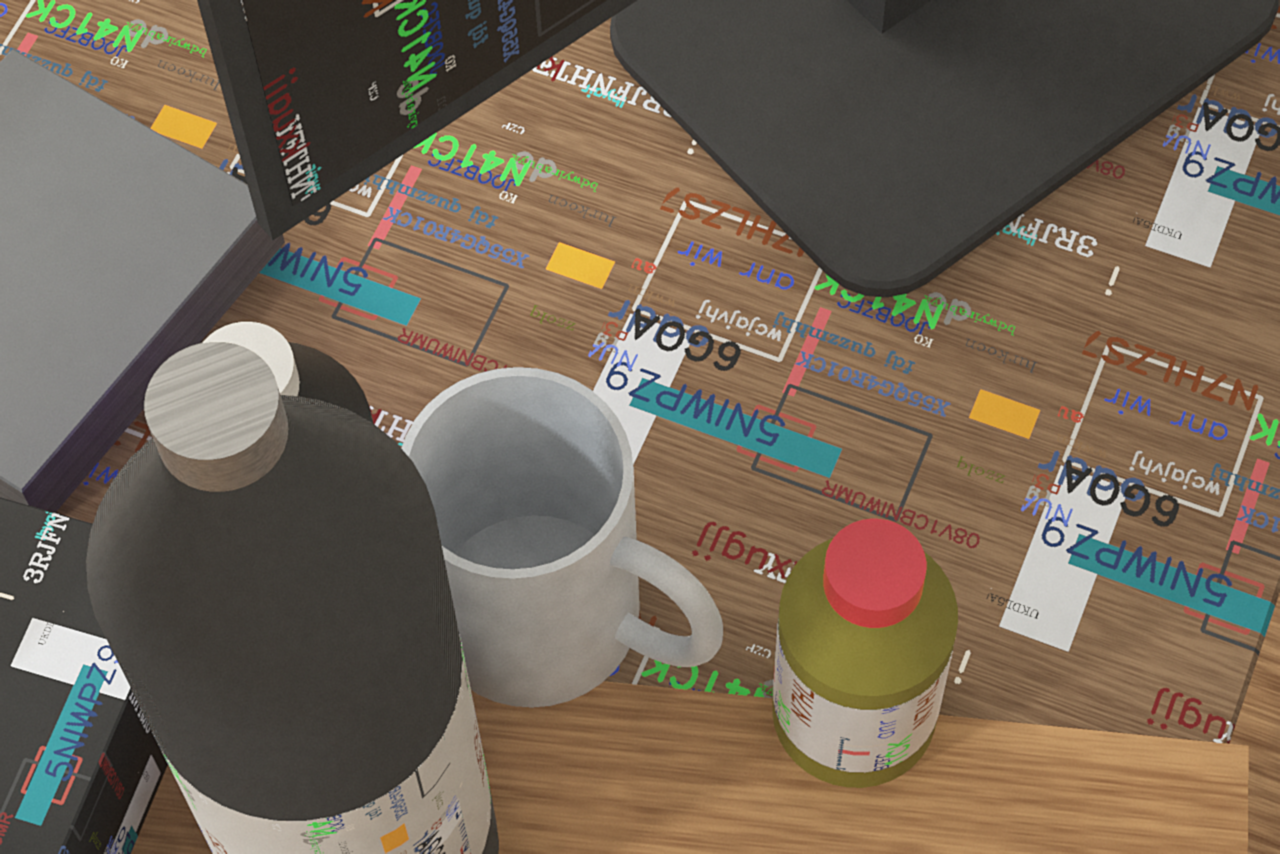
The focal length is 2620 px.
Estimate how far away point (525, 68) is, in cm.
82.6
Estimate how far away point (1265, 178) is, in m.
0.977
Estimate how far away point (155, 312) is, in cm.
92.3
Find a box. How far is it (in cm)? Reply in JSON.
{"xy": [100, 272], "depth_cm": 93.1}
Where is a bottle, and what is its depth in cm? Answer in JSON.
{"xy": [862, 655], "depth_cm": 78.9}
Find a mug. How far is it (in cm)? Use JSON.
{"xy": [535, 505], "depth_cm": 90.5}
